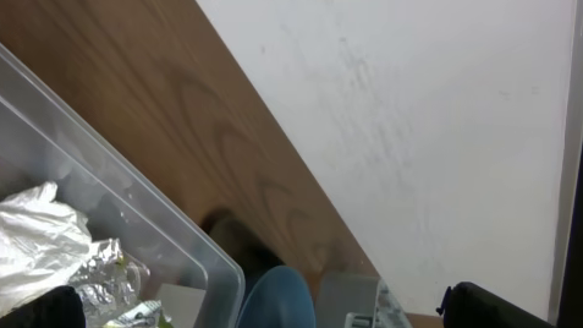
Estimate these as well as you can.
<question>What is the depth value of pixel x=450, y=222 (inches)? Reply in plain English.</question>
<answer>The z-distance from the camera to pixel x=450, y=222 is 28.7 inches.</answer>
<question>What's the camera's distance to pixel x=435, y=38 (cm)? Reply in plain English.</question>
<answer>Seen from the camera, pixel x=435, y=38 lies at a depth of 42.7 centimeters.</answer>
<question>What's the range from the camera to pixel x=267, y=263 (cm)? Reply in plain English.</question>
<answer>In camera coordinates, pixel x=267, y=263 has a depth of 53.7 centimeters.</answer>
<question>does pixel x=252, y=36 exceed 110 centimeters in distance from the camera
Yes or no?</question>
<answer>no</answer>
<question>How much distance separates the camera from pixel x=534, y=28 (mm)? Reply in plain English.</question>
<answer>From where the picture was taken, pixel x=534, y=28 is about 400 millimeters away.</answer>
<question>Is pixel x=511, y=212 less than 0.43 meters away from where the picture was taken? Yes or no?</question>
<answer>no</answer>
